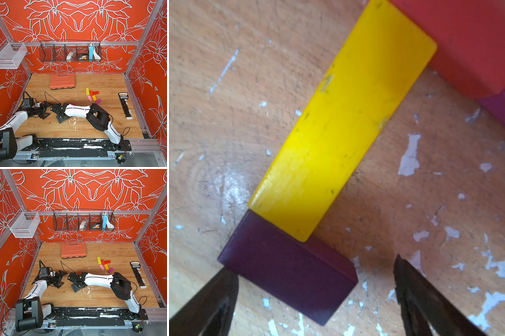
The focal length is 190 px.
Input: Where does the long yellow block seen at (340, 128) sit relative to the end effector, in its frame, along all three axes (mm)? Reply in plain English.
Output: Getting the fingertips onto the long yellow block seen at (340, 128) requires moving 9 millimeters to the right, 66 millimeters up and 12 millimeters forward.
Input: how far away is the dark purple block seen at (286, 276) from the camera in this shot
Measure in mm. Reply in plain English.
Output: The dark purple block seen at (286, 276) has a depth from the camera of 87 millimeters.
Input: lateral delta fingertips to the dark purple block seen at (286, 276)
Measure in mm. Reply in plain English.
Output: With respect to the gripper tips, the lateral displacement of the dark purple block seen at (286, 276) is 15 millimeters to the left.
